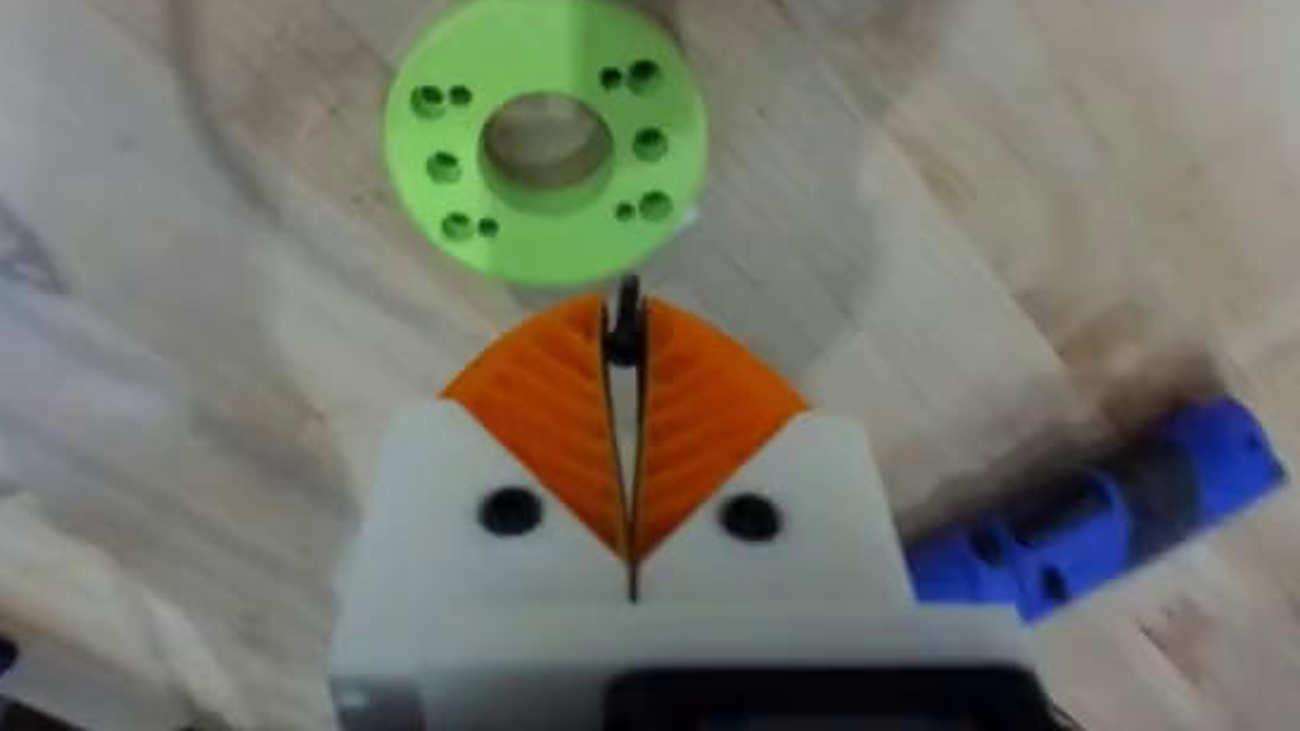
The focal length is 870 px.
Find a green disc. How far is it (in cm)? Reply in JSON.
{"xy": [537, 39], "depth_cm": 22.1}
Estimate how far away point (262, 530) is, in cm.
34.7
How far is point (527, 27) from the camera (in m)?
0.219
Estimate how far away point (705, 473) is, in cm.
15.6
